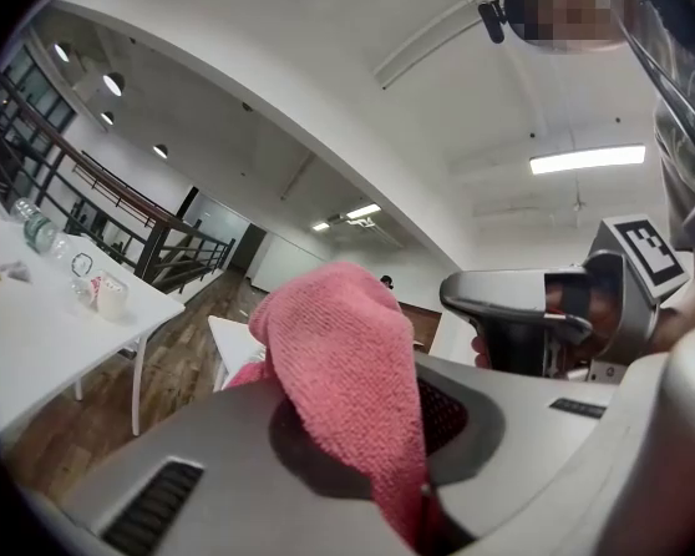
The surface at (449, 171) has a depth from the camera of 2.208 meters.
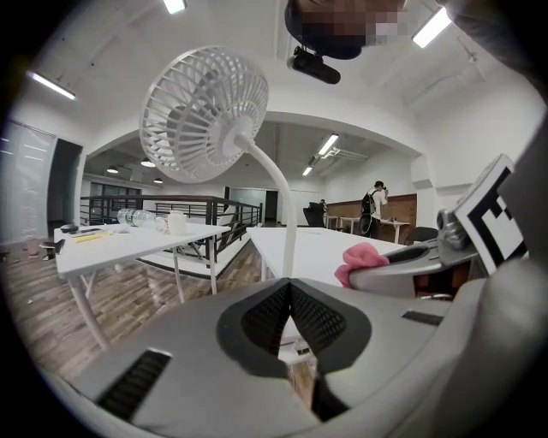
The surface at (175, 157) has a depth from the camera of 0.080 meters.
